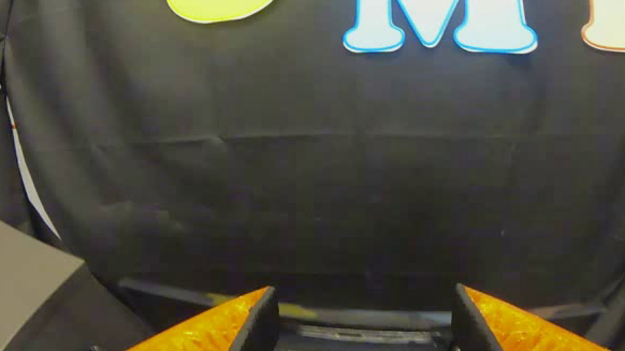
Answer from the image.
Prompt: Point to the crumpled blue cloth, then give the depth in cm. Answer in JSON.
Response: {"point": null, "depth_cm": null}

Prompt: Which has the lower depth value, the black cloth wall at pixel (365, 164) or point (353, 20)? Answer in JSON.
Response: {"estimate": "point (353, 20)"}

Prompt: How far does point (575, 156) lie from the point of view of this shot in cm? No need to be exact. Answer in JSON.
Response: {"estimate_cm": 56}

